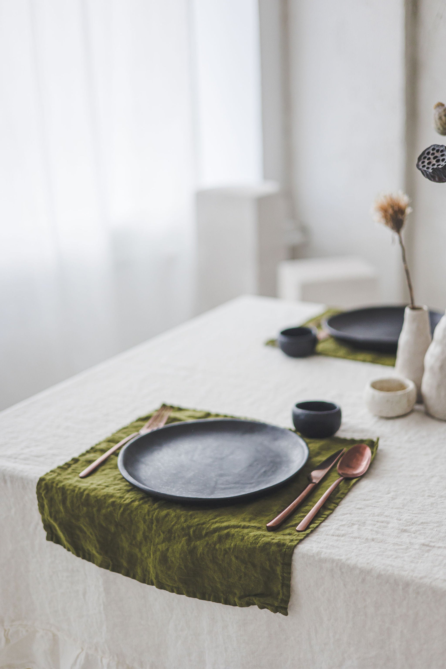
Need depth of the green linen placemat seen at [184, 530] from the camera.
The depth is 124.4 centimeters.
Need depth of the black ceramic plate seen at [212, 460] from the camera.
The depth is 140.4 centimeters.
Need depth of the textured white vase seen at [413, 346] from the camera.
The depth is 157.2 centimeters.
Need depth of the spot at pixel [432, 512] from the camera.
The depth is 125.6 centimeters.
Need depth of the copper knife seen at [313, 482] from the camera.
The depth is 131.6 centimeters.
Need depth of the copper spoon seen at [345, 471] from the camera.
The depth is 134.5 centimeters.
